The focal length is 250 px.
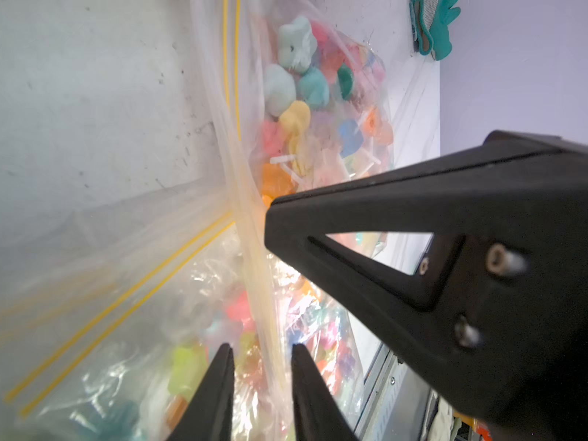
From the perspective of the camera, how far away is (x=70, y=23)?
66mm

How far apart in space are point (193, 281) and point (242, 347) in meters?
0.042

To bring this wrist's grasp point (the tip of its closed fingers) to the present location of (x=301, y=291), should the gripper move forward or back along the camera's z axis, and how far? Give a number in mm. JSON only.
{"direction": "forward", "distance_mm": 51}

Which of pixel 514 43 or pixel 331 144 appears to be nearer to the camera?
pixel 331 144

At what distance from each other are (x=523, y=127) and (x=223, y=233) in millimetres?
635

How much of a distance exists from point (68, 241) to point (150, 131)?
45 millimetres

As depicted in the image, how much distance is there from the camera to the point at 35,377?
0.065 metres

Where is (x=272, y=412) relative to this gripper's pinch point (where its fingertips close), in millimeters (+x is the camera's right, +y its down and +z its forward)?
(-1, 46, 37)

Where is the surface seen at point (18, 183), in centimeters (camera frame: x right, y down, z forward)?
(-7.7, -1.0, 6.0)

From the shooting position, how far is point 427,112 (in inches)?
17.38

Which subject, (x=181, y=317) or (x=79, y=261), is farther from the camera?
(x=181, y=317)

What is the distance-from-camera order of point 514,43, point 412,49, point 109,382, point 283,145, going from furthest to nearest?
point 514,43, point 412,49, point 283,145, point 109,382

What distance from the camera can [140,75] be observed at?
8.3cm

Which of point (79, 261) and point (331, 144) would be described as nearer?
point (79, 261)

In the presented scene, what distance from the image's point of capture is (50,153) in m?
0.065

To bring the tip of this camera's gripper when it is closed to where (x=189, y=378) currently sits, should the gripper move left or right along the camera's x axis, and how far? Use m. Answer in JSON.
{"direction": "left", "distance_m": 0.034}

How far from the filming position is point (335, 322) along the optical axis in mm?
180

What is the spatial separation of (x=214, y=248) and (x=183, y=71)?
0.237ft

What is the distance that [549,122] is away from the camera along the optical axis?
0.500 meters

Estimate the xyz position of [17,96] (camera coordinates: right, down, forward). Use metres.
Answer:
(-0.075, -0.032, 0.059)

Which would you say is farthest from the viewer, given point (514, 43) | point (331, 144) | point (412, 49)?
point (514, 43)

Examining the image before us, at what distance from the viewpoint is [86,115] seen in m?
0.071

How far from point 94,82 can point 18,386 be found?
0.286ft

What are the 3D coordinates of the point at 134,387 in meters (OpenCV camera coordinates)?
(-0.059, 0.058, 0.085)

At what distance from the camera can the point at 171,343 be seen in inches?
3.85

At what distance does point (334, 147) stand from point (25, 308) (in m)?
0.154

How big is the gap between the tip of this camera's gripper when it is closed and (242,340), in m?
0.032
